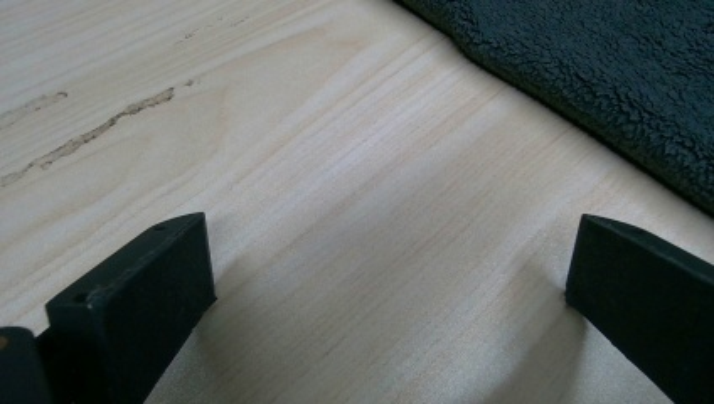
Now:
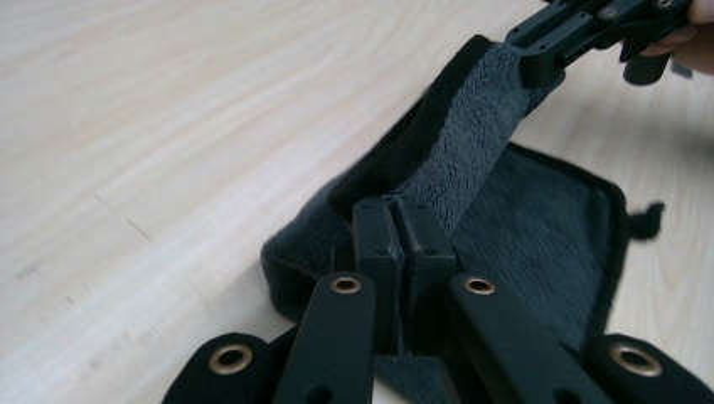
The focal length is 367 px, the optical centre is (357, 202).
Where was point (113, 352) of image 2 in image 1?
[200, 27]
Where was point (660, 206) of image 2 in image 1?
out of view
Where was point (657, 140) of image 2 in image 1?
out of view
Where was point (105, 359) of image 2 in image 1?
[191, 31]
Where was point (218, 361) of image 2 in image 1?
on the gripper
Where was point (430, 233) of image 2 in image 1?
on the gripper
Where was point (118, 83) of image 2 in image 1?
out of view
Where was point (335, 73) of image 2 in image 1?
out of view
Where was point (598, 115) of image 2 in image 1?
out of view
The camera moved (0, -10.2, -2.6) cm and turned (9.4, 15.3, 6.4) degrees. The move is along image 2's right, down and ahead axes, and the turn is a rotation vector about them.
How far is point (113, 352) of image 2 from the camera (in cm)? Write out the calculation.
Match in image 1: (200, 27)
Lens distortion: small
With the camera's turn undone = (200, 27) rotated by (-9.4, -15.3, -6.4) degrees = (63, 99)
Parallax in y = 99 - 352 = -253 px
Pixels from centre = 99 - 202 = -103 px
Depth = (focal length * move down - pixels from centre * move ahead) / parallax = (367 * (-10.2) - (-103) * (-2.6)) / (-253) = (-3743.4 - 267.8) / (-253) = -4011.2 / (-253) = 15.9 cm
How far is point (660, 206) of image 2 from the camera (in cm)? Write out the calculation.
Match in image 1: out of view, so can't triangulate
Depth by eye ≈ 26.8 cm
